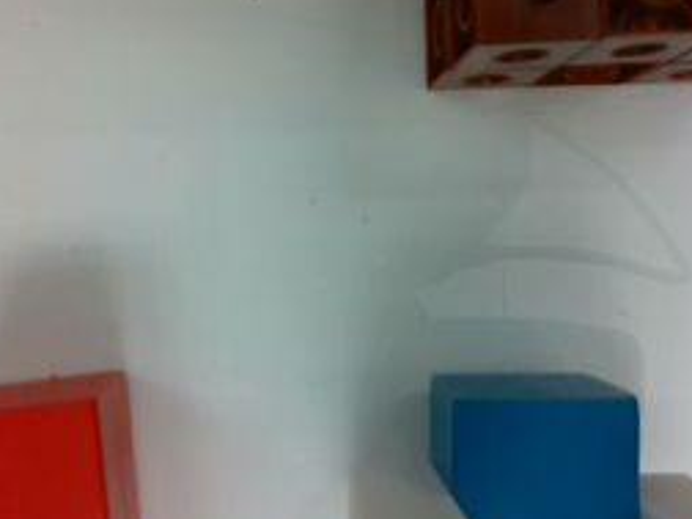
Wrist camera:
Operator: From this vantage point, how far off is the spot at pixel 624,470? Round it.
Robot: Approximately 13 cm.
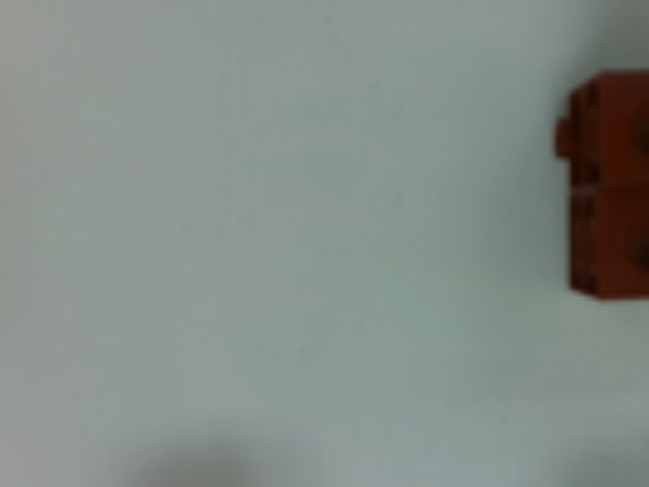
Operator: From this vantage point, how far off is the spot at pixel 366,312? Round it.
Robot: Approximately 28 cm.
